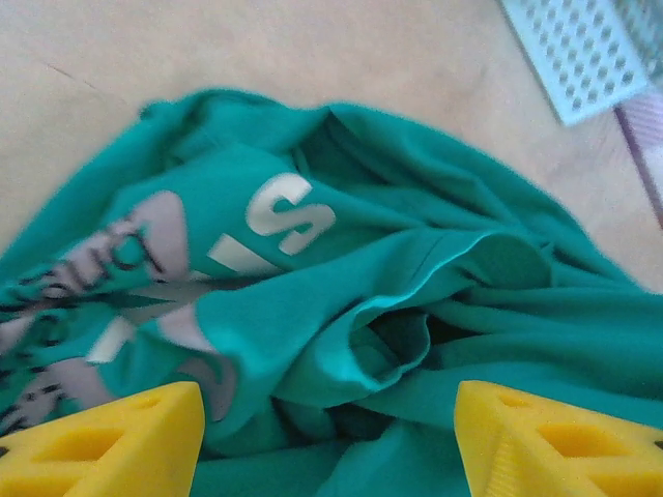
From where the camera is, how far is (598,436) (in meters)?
0.068

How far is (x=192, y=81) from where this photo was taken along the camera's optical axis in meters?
0.227

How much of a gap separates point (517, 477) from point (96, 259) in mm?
139

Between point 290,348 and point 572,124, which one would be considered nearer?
point 290,348

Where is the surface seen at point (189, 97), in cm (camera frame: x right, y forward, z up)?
(-6.8, 20.0, 7.5)

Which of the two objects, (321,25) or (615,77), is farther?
(615,77)

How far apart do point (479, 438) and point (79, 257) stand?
13.7cm

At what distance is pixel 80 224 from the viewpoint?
0.563 feet

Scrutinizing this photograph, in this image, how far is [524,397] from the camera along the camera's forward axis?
0.261ft

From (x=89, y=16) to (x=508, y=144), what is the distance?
1.092ft

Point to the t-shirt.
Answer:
(415, 312)

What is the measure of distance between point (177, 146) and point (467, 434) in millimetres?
170

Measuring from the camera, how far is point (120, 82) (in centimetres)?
20.7

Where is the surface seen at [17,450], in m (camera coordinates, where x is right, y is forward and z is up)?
(-0.048, 0.063, -0.031)

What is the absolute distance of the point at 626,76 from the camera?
14.50 inches

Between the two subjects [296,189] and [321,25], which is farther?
[321,25]

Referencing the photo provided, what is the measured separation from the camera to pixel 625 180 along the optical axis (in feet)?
1.568

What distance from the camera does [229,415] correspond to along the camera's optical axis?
12.7 centimetres
